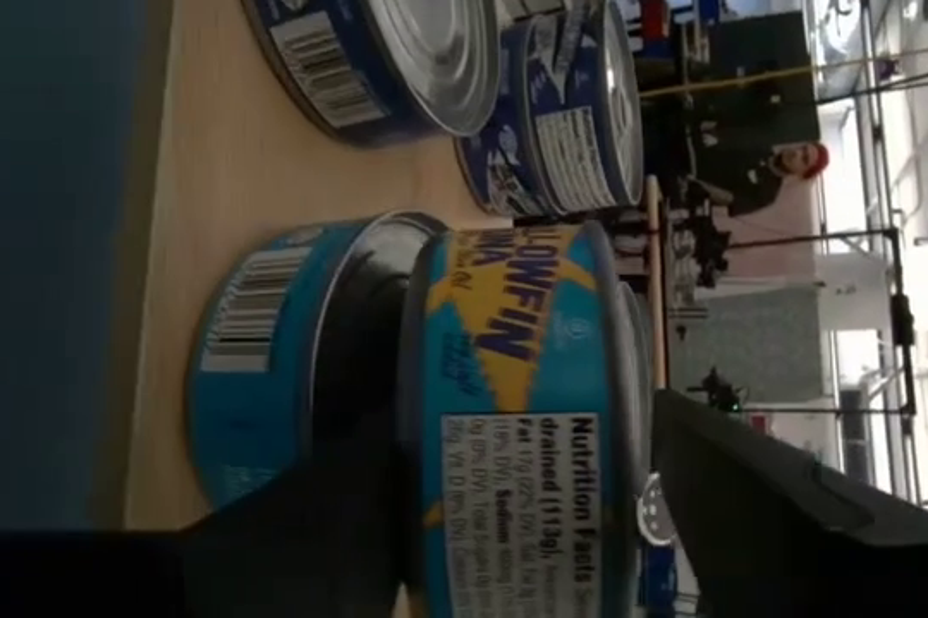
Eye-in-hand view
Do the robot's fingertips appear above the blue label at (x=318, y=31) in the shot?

no

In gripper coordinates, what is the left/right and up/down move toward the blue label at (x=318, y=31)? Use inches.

left 1.9 inches; up 2.8 inches

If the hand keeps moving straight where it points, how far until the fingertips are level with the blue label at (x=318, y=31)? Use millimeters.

47 millimeters

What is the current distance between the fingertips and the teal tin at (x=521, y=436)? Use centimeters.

2.6 centimeters

